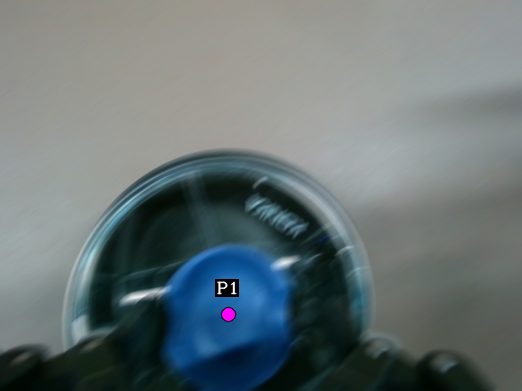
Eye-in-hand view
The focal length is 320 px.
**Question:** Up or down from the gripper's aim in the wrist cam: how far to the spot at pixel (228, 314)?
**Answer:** 1.4 cm up.

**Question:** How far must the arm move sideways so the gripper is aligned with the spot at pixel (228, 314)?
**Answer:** 0.5 cm left.

